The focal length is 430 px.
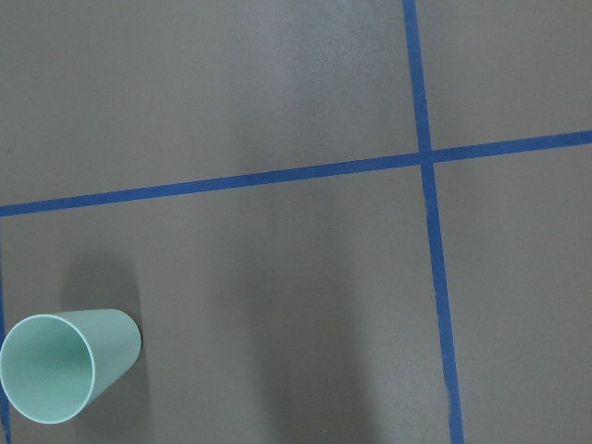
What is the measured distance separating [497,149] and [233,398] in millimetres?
299

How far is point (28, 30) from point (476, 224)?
444 millimetres

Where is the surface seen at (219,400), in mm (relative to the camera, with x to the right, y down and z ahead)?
(-66, 156, 367)

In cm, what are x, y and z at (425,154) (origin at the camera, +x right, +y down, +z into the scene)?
(10.5, -5.4, 34.5)

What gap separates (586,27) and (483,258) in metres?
0.20

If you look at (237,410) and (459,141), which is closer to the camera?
(459,141)

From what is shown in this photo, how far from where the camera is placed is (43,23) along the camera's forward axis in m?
0.40

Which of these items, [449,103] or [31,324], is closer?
[31,324]

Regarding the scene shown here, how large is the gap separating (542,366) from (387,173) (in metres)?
0.19

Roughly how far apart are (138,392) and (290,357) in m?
0.14

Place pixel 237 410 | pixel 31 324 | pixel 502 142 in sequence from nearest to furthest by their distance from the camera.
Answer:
pixel 31 324
pixel 502 142
pixel 237 410

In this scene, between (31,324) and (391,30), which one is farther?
(391,30)

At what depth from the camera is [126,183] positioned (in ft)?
1.26

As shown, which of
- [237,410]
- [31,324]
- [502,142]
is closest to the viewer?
[31,324]

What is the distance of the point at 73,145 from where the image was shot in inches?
15.51

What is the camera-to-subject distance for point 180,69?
0.38m

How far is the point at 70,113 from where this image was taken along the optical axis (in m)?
0.40

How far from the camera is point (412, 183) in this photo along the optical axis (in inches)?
13.61

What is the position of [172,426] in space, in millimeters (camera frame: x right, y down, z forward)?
(-108, 181, 373)

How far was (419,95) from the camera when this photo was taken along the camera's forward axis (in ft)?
1.14

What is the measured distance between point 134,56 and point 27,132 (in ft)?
0.42

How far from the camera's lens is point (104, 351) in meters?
0.31

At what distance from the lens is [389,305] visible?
13.66 inches
